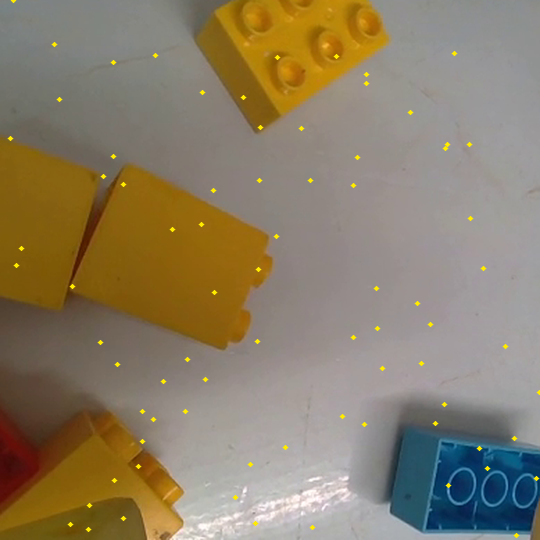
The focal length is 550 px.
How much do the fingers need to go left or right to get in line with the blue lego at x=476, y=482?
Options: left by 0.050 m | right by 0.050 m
right by 0.050 m
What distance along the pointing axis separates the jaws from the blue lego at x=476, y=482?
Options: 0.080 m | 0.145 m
0.080 m
